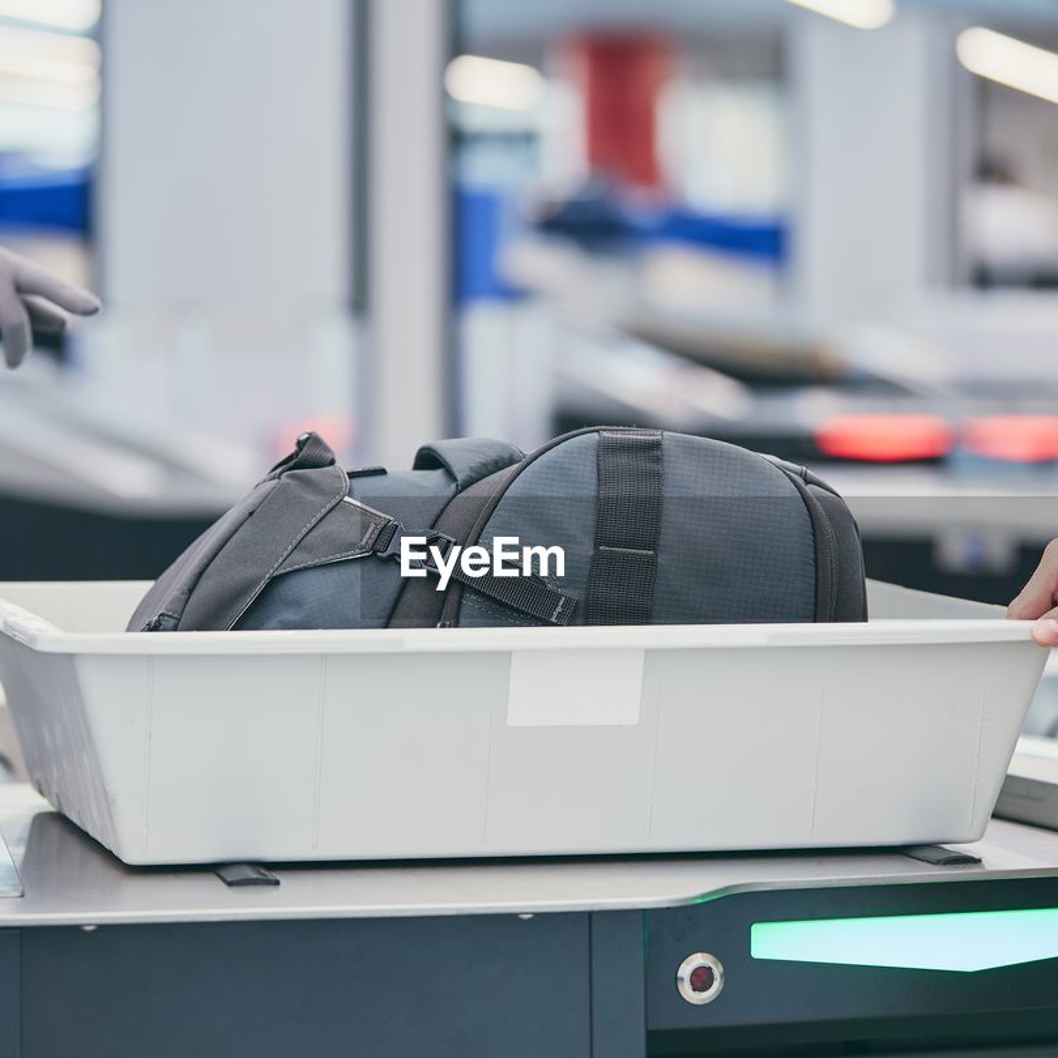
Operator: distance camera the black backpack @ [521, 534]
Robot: It's about 1.84 metres away.
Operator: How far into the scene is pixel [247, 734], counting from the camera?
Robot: That's 1.75 metres.
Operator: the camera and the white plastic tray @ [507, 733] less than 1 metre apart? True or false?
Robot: false
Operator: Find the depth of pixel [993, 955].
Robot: It's 1.84 metres away.
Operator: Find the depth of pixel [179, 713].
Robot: I'd say 1.74 metres.
